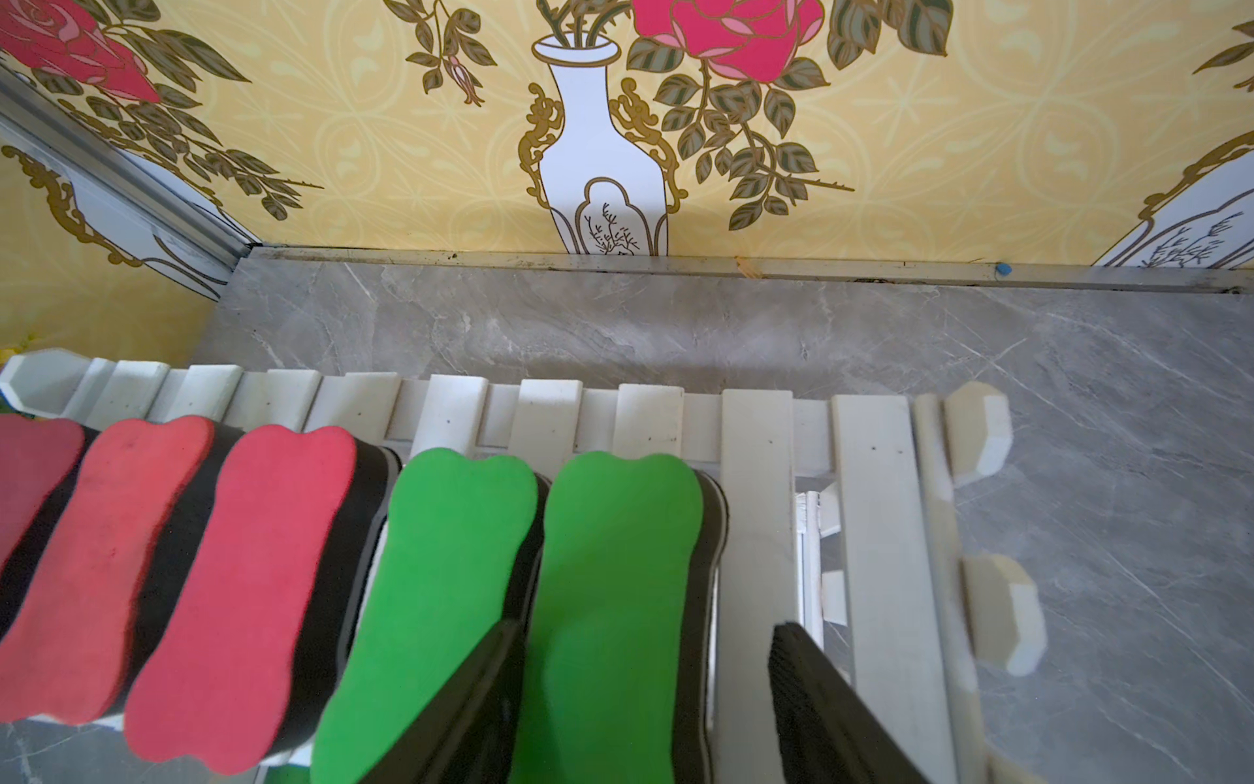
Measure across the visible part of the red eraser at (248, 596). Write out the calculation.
Real span ≈ 3.8 cm
Edges: (189, 572), (341, 634)
Span in the image = √((341 - 189)² + (634 - 572)²) = 164 px
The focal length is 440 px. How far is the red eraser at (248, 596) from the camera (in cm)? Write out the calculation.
Depth = focal length × real span / span in the image = 440 × 3.8 / 164 = 10.2 cm
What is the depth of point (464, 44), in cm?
33.5
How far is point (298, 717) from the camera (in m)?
0.096
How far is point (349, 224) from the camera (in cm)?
53.0
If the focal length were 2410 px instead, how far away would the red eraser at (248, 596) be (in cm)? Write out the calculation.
Depth = focal length × real span / span in the image = 2410 × 3.8 / 164 = 55.8 cm
